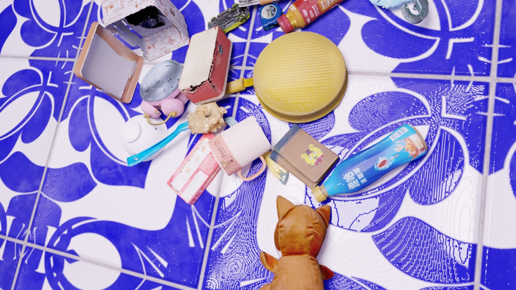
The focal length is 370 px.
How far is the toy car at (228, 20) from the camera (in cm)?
87.0
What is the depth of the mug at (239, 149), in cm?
75.0
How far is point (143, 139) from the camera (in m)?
0.831
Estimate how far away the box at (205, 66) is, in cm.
81.0
